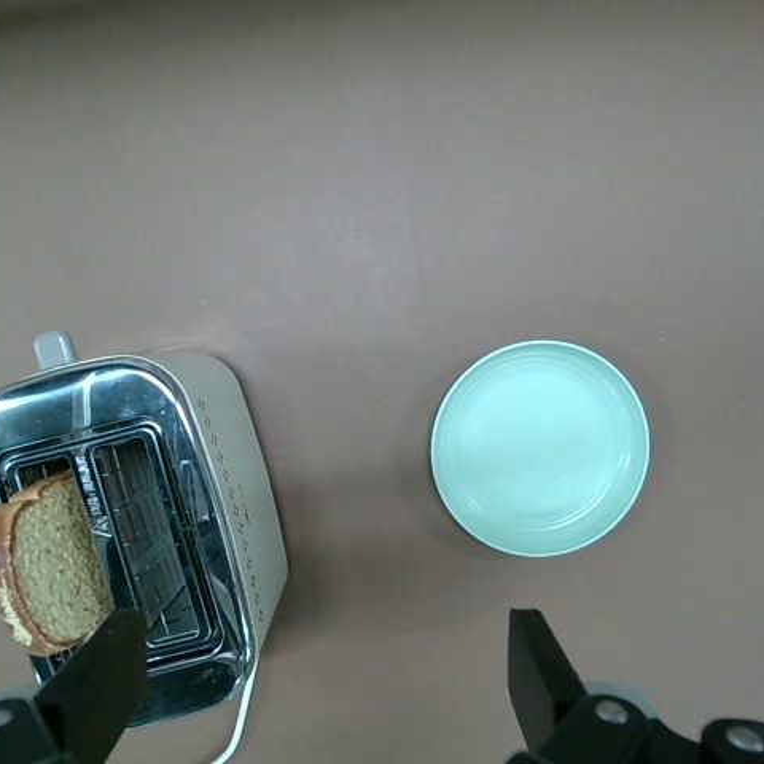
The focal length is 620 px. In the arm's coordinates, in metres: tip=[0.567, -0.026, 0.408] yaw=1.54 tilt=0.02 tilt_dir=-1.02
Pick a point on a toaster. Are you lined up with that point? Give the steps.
Toaster: at (226, 478)
Where the gripper would land: (366, 410)
Gap right in the image: about -0.095 m
Gap up in the image: about -0.026 m
Image right, in the arm's axes = (cos(yaw), sin(yaw)) = (cos(1.54), sin(1.54)) = (0.031, 1.000)
Image up, in the arm's axes = (-sin(yaw), cos(yaw)) = (-1.000, 0.031)
Move = gap right * image right + gap up * image up = -0.095 * (0.031, 1.000) + (-0.026) * (-1.000, 0.031) = (0.023, -0.096) m
Target = tip + move = (0.567, -0.026) + (0.023, -0.096) = (0.590, -0.122) m
Length of the move = sqrt(0.023^2 + (-0.096)^2) = 0.099 m
Lined up (within 0.02 m)? 0.099 >= 0.02, so no
